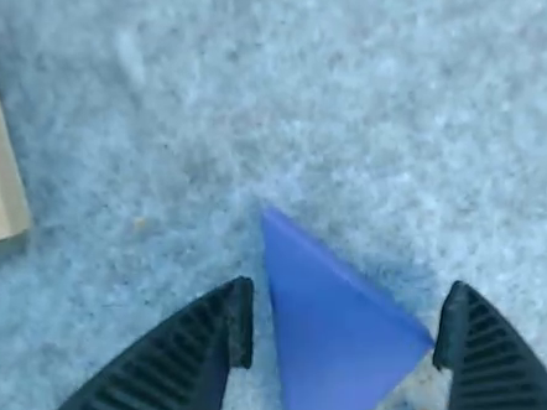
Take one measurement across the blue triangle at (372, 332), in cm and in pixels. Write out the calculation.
Actual size ≈ 3.1 cm
Edges: (278, 344), (424, 326)
Apparent size = √((424 - 278)² + (344 - 326)²) = 147 px
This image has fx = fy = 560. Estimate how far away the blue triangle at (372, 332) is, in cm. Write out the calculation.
Depth = focal length × actual size / apparent size = 560 × 3.1 / 147 = 11.8 cm
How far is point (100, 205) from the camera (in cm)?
12.7
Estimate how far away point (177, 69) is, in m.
0.12
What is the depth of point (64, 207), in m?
0.13
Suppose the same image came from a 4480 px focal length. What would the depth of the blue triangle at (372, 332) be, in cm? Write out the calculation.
Depth = focal length × actual size / apparent size = 4480 × 3.1 / 147 = 94.5 cm
